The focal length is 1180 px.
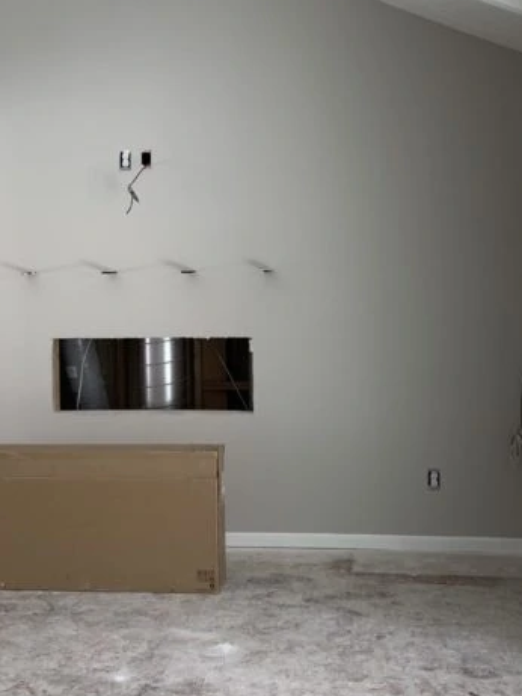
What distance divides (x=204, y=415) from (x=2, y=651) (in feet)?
6.45

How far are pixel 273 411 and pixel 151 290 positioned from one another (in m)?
0.92

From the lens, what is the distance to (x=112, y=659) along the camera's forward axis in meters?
4.66

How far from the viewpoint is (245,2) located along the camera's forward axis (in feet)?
20.3

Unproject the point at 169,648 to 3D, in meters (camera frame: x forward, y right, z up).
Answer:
(4.78, -0.37, -1.20)

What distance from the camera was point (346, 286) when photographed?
6.23 m

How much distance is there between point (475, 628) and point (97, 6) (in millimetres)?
3711

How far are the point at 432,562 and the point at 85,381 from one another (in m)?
2.07

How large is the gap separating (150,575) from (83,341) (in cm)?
145

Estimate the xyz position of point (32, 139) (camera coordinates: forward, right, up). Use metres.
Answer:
(6.37, -1.24, 1.13)

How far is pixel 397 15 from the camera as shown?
611cm

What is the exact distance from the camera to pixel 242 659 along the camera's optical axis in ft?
15.3

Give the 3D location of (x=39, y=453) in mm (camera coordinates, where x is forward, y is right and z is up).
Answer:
(5643, -1056, -503)

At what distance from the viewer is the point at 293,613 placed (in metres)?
5.24

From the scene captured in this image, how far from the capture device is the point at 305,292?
20.6 feet

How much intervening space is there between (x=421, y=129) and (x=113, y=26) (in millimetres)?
1728

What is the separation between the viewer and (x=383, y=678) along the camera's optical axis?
4430 millimetres

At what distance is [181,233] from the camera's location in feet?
20.7
